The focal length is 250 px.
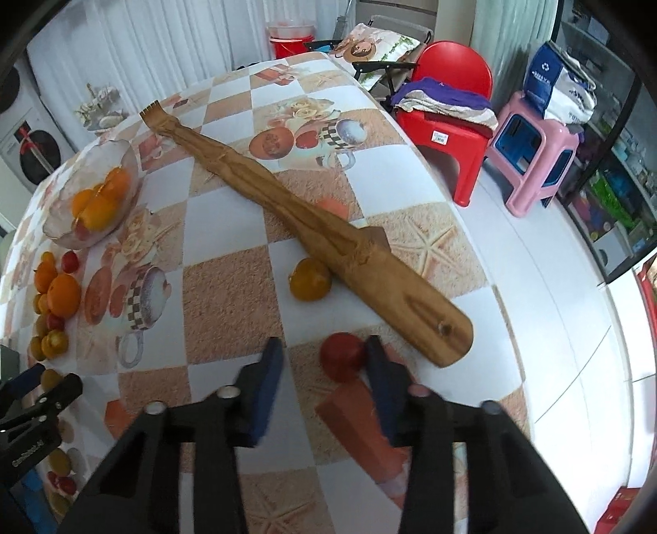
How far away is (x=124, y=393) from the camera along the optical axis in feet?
0.386

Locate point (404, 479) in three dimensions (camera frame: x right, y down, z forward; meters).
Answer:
(0.042, 0.102, 0.095)

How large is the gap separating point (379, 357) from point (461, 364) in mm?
55

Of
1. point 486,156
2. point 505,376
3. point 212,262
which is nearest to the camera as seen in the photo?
point 505,376

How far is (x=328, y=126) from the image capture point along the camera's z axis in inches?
7.86

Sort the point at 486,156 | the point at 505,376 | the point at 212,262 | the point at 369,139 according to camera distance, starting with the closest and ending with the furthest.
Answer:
the point at 505,376
the point at 212,262
the point at 369,139
the point at 486,156

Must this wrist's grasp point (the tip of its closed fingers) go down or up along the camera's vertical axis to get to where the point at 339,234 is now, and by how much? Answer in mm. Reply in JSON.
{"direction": "up", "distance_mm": 62}

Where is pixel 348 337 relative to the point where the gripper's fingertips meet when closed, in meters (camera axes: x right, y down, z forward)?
(0.012, -0.009, -0.009)

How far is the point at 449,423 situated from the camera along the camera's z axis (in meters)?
0.059

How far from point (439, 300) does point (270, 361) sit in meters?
0.088

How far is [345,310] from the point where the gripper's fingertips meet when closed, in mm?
24

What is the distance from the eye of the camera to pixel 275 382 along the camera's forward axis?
98mm

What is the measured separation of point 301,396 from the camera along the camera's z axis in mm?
118

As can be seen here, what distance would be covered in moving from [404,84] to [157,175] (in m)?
0.910

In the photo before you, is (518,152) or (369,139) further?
(518,152)

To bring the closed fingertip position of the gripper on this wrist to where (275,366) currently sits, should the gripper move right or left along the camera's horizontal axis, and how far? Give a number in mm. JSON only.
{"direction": "left", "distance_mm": 21}

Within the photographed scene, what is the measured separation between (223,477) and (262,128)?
0.262m

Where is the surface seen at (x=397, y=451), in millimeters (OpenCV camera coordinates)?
(38, 86, 102)

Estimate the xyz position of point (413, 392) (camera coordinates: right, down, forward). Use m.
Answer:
(0.031, 0.038, 0.075)

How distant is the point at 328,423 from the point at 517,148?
141.3 cm

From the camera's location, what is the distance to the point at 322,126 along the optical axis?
20.1 cm

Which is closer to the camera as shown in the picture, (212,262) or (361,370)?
(361,370)

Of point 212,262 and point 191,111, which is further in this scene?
point 191,111

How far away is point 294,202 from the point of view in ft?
0.502

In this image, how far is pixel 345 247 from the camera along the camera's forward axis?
137mm

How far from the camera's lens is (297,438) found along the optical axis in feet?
0.358

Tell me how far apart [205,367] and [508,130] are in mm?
1299
